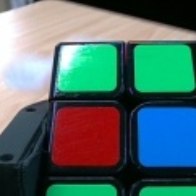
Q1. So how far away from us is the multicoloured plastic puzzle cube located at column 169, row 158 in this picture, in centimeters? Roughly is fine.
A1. approximately 8cm

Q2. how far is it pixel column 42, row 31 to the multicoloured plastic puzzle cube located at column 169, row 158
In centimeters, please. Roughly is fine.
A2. approximately 47cm

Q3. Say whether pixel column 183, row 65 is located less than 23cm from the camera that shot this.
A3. yes

